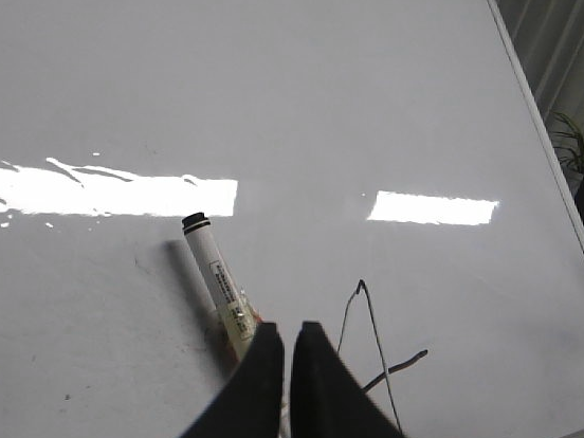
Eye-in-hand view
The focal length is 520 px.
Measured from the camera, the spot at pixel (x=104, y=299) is 26 centimetres away.
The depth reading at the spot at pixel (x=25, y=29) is 28 centimetres.
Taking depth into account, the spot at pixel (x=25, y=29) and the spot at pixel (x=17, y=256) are 13 centimetres apart.
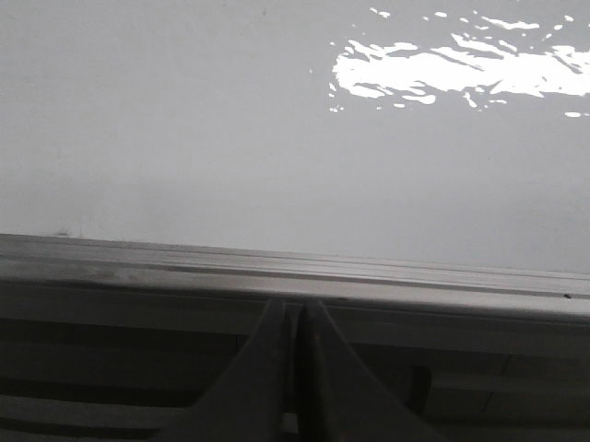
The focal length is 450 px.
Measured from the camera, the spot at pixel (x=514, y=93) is 20 centimetres away.
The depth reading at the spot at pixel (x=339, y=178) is 19 centimetres.
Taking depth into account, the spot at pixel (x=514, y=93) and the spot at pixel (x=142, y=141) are 16 centimetres apart.
